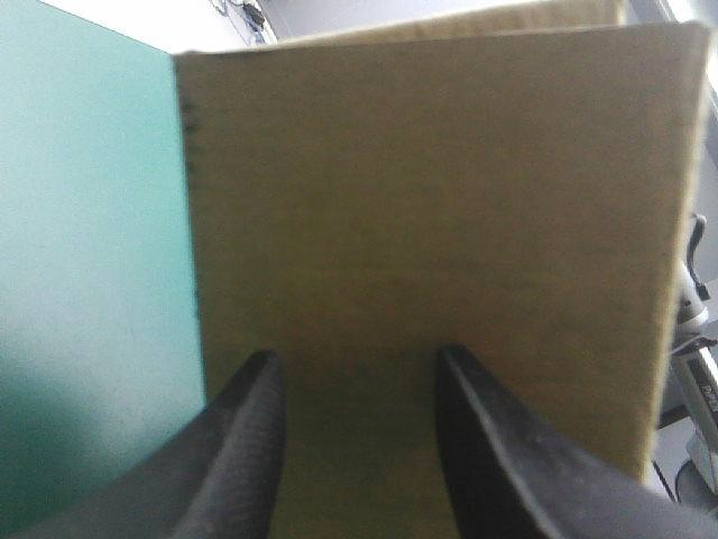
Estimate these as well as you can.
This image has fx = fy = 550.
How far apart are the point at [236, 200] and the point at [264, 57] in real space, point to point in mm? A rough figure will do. 31 mm.
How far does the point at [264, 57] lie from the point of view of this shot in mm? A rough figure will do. 116 mm.
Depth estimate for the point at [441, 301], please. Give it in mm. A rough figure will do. 119 mm.
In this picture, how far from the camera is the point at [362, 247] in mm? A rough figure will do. 120 mm.
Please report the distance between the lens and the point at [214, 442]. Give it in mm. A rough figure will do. 81 mm.
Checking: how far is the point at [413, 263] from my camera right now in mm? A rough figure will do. 119 mm.
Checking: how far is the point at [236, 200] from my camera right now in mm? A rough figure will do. 124 mm.
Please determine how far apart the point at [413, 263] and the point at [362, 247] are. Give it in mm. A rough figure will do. 11 mm.
